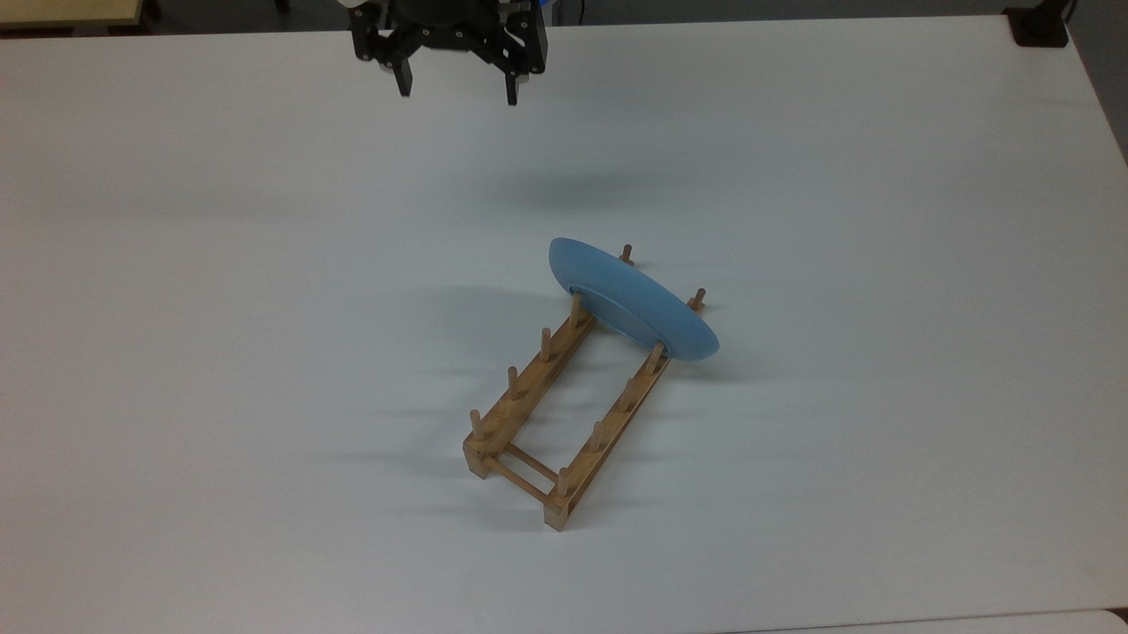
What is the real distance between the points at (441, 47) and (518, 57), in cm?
6.2
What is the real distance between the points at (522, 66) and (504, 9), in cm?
5.5
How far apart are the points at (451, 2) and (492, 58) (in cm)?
7.6
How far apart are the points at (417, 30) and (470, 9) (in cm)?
5.5
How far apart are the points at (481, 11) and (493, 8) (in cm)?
1.4
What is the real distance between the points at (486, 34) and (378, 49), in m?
0.10
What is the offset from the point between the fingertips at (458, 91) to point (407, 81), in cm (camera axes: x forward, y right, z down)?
-0.8, -4.3, -0.6
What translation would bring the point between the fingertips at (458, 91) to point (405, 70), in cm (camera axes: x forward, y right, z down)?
-1.5, -4.3, -1.3
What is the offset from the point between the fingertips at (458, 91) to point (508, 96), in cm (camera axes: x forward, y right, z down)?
-1.7, 4.5, 0.9
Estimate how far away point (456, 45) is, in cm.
61.2
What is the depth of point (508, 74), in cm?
63.5
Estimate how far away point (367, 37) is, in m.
0.61
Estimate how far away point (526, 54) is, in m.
0.61
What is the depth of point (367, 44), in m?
0.62
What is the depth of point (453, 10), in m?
0.55
